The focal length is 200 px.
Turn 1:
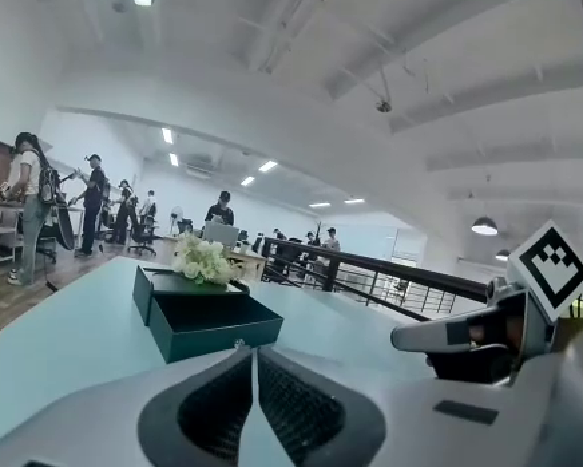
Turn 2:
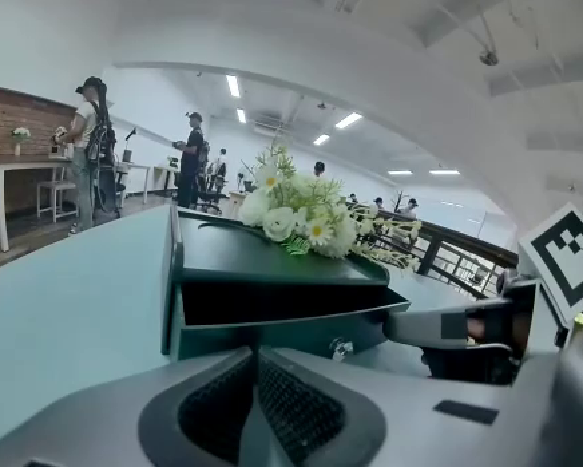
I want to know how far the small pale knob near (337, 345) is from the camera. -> 0.14 metres.
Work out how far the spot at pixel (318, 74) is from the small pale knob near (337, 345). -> 2.73 metres.
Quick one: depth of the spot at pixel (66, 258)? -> 0.14 metres.
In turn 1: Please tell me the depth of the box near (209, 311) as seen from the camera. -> 0.39 metres.
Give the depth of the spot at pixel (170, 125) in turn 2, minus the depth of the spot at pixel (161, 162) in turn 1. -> -0.84 metres.
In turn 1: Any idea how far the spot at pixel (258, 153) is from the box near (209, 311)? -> 2.66 metres.
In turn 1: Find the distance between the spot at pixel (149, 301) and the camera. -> 0.28 metres.
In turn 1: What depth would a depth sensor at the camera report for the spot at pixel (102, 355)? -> 0.16 metres.
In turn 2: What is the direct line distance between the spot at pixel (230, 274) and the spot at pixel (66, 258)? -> 0.22 metres.
